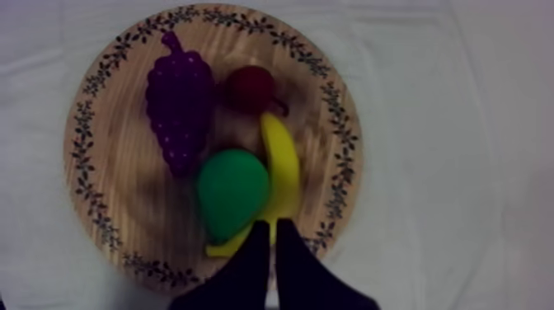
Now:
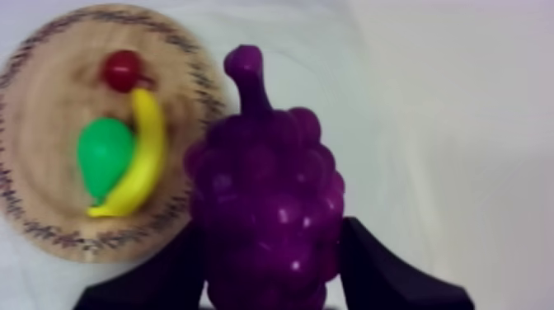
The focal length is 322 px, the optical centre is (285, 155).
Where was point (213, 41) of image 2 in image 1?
[343, 62]
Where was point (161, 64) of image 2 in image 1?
[290, 85]
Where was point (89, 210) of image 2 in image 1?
[207, 249]
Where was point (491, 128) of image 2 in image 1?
out of view
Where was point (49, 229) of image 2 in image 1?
[154, 266]
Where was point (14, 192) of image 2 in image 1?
[109, 220]
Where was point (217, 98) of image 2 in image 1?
[350, 129]
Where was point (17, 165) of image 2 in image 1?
[112, 191]
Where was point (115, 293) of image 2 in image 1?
on the gripper
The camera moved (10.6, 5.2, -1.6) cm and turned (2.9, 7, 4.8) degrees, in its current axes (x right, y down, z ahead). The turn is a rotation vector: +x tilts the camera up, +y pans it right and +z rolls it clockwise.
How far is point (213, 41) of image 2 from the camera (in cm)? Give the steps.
Match in image 1: (343, 62)
Lens distortion: too large to triangulate
Depth ≈ 38.5 cm
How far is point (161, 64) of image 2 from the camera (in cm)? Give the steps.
Match in image 1: (290, 85)
Lens distortion: too large to triangulate
Depth ≈ 35.0 cm
